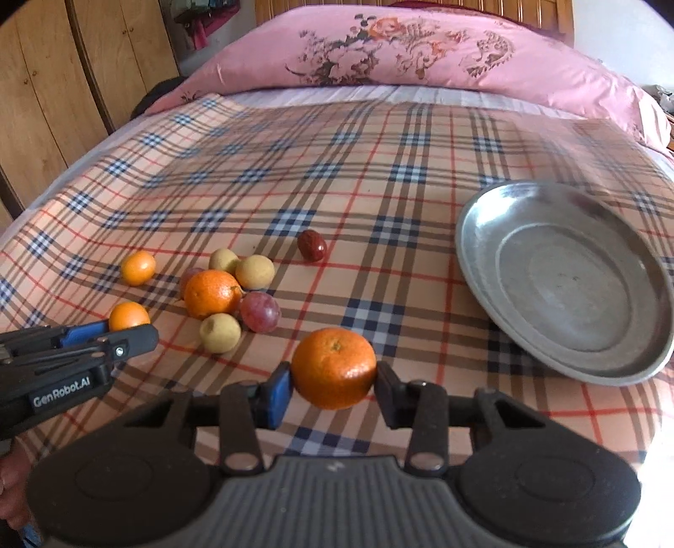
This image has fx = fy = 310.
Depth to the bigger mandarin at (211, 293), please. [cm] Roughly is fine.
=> 21
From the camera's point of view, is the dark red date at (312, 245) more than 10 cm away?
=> Yes.
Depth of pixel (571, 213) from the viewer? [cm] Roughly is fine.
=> 23
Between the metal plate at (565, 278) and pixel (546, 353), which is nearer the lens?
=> pixel (546, 353)
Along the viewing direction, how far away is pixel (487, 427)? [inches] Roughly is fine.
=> 3
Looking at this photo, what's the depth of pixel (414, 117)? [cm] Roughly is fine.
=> 41
